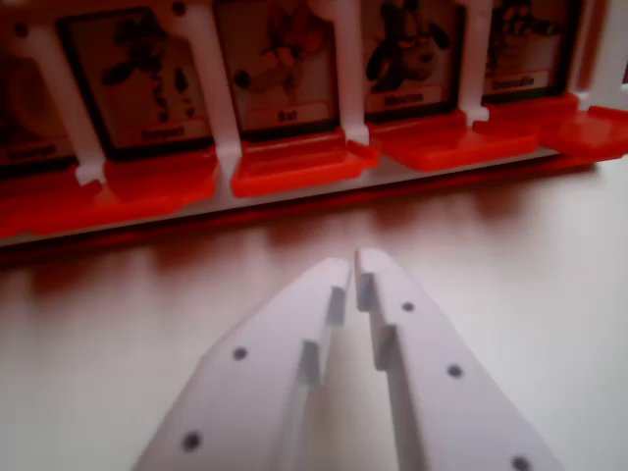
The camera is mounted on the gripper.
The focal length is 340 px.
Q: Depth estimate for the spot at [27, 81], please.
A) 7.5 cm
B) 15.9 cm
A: A) 7.5 cm
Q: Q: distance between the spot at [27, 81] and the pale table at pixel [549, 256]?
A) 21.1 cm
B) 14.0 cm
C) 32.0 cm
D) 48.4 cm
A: B) 14.0 cm
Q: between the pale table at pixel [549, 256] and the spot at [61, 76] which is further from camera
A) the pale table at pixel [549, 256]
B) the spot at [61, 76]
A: A) the pale table at pixel [549, 256]
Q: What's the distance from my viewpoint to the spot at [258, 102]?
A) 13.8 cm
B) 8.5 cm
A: B) 8.5 cm
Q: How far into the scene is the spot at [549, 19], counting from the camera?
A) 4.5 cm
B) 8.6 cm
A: B) 8.6 cm
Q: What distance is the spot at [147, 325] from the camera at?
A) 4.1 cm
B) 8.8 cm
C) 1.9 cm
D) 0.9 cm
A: B) 8.8 cm
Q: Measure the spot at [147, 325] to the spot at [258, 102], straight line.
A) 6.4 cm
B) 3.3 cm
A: A) 6.4 cm
